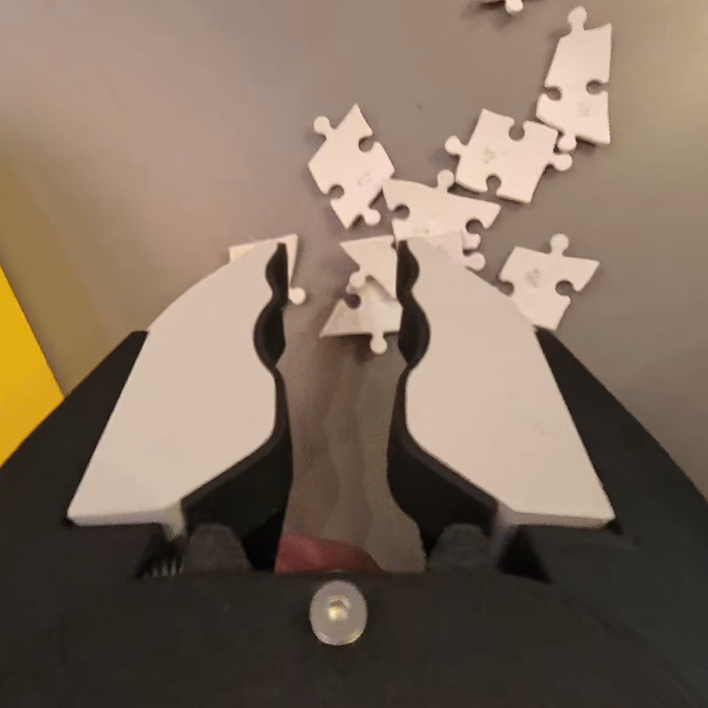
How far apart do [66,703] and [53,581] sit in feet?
0.05

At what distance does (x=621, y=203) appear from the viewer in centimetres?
15.7

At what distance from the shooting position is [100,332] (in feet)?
0.58

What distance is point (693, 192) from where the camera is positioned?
0.15m

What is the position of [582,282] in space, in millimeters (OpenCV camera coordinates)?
(77, -27, 160)

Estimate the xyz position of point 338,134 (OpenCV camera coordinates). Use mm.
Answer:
(-6, -80, 158)

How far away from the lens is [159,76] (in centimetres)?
16.1

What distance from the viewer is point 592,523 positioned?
66 millimetres

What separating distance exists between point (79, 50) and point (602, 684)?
0.737 ft

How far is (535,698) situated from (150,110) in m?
0.19

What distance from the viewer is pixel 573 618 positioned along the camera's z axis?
0.05 m

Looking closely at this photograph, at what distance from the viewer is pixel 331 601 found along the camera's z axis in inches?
2.19

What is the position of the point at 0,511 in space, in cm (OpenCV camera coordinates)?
(-4.6, 1.9, 6.5)

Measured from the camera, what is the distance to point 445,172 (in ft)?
0.51

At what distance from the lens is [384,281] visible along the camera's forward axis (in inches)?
6.43
